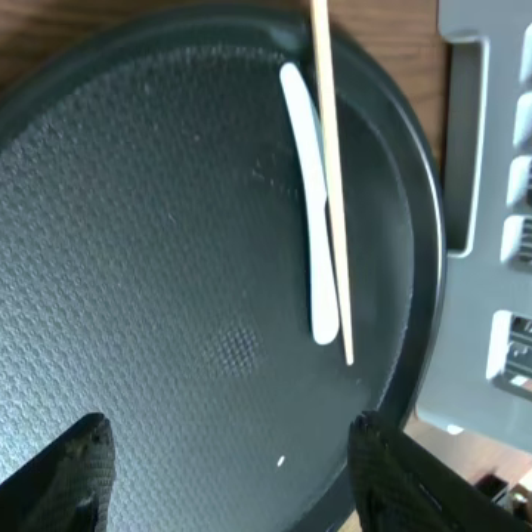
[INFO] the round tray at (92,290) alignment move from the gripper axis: 65 mm to the left, then 36 mm down
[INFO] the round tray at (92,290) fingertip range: 144 mm
